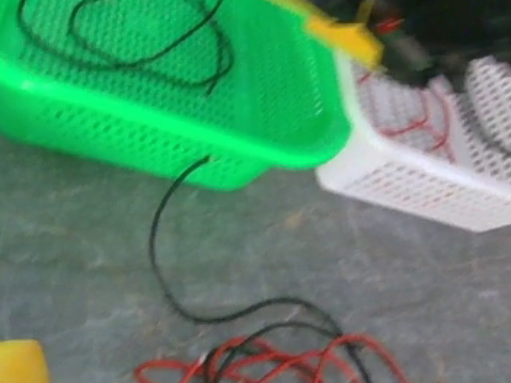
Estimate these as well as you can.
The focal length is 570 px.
Operator: The green plastic basket @ (x=272, y=115) is fixed in place; which horizontal direction should the white basket @ (x=459, y=182) be shifted to reach it?
a) left b) right
Robot: a
Operator: To get to the white basket @ (x=459, y=182), does the green plastic basket @ (x=272, y=115) need to travel up or down in the frame?
a) up b) down
Robot: b
Operator: In the direction the gripper is pointing, would moving 0.2m take the fingertips beyond the white basket @ (x=459, y=182)?
a) No b) Yes
Robot: a
